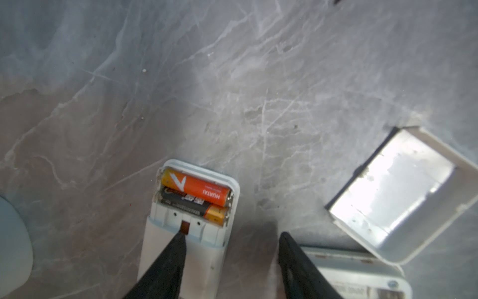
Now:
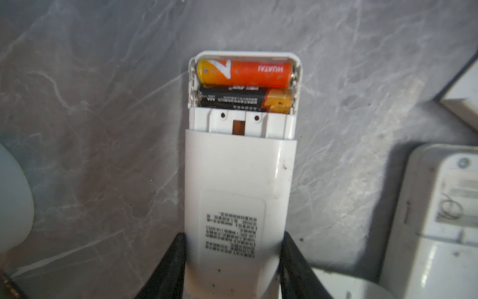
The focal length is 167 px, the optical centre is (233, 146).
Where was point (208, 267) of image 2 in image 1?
out of view
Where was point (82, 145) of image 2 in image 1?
[70, 213]
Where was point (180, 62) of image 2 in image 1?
[141, 160]
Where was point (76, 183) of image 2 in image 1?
[65, 242]
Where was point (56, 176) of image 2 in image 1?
[50, 234]
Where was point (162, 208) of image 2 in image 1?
[128, 270]
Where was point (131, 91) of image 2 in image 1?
[106, 177]
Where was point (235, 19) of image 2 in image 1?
[179, 134]
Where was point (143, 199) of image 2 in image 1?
[114, 261]
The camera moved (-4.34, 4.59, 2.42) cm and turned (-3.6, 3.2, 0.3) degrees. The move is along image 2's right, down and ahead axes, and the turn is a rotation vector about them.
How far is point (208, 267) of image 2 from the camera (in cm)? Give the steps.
Same point in image 1: out of view, so can't triangulate
Depth ≈ 8.3 cm
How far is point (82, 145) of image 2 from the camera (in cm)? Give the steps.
Same point in image 1: (70, 213)
Lens distortion: small
With the camera's turn undone = (70, 213) rotated by (3.6, -3.2, -0.3) degrees = (55, 205)
Parallax in y = 205 - 145 = 60 px
Pixels from centre = 205 - 146 = 59 px
Depth = (focal length · move down - pixels from centre · move ahead) / parallax = (167 · 4.59 - 59 · 2.42) / 60 = (766.53 - 142.78) / 60 = 623.75 / 60 = 10.4 cm
